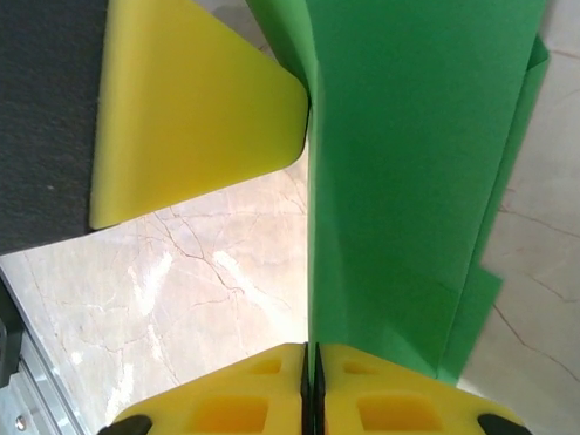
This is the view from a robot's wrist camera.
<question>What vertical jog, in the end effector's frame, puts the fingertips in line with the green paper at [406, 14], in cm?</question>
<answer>6.4 cm up</answer>
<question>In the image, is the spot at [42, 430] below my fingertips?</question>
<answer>yes</answer>
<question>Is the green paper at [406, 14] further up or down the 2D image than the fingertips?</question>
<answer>up</answer>
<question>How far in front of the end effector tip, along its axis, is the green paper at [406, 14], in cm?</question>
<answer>2.3 cm</answer>
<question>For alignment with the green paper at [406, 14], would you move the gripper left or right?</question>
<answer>right</answer>
